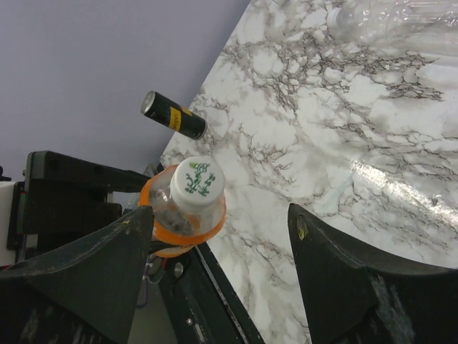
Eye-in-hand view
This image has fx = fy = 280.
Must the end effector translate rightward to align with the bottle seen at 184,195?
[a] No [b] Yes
a
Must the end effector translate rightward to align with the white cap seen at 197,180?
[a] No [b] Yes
a
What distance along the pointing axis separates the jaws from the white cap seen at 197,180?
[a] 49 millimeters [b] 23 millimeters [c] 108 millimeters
b
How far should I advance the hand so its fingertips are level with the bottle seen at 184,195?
14 millimeters.
